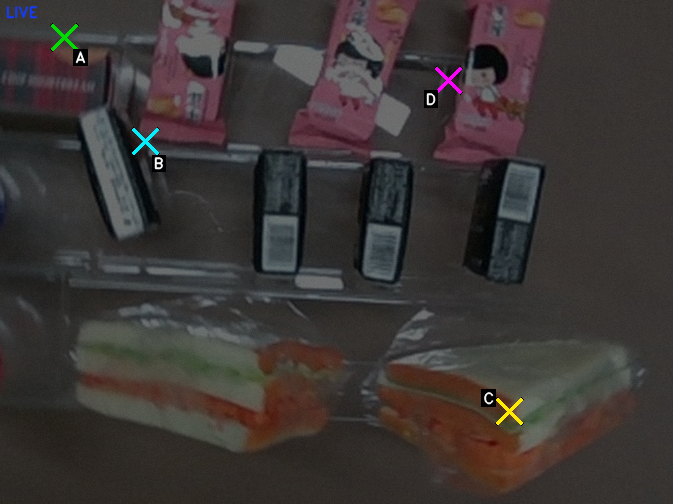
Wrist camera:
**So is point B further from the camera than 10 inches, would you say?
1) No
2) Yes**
2

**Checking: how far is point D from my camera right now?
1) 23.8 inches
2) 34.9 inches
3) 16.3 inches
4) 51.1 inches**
1

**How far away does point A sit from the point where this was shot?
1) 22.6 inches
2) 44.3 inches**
1

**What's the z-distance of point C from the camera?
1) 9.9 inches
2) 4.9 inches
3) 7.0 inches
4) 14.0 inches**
4

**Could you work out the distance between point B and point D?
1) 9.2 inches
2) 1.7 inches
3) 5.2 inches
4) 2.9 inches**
1

